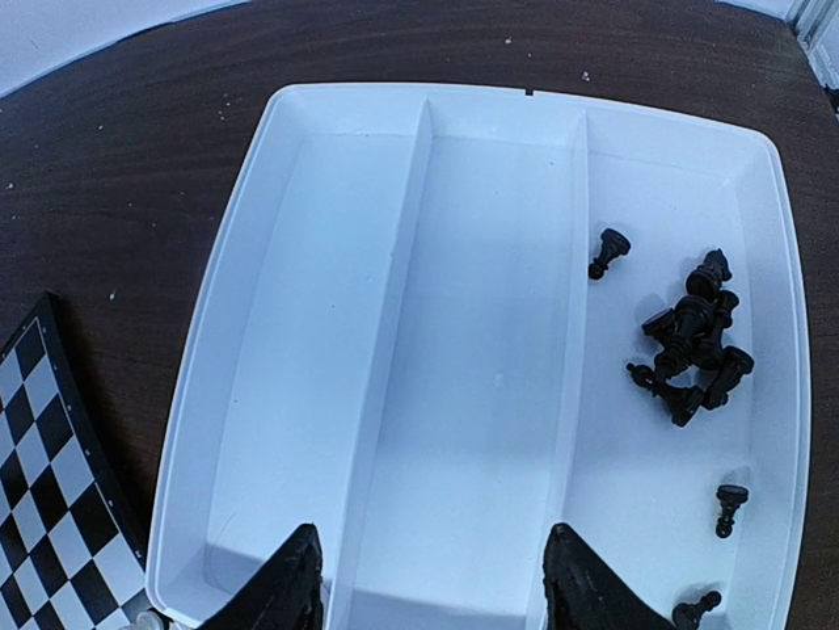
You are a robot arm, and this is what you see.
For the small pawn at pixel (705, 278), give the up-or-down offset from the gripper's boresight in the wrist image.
Move 0.028 m up.

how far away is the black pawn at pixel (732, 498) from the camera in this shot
0.153 m, roughly.

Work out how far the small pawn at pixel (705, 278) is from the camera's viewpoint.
Roughly 0.181 m from the viewpoint.

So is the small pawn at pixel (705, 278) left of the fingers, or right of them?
Right!

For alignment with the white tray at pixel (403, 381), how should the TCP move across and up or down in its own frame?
Shift 0.012 m left and 0.021 m down.

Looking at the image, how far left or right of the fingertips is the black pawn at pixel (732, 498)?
About 0.134 m right.

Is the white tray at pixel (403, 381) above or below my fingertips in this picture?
In the picture, the white tray at pixel (403, 381) is above the fingertips.

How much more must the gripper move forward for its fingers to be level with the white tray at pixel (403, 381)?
I'd say 0.106 m.

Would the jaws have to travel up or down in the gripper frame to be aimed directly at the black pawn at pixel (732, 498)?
You'd move down.

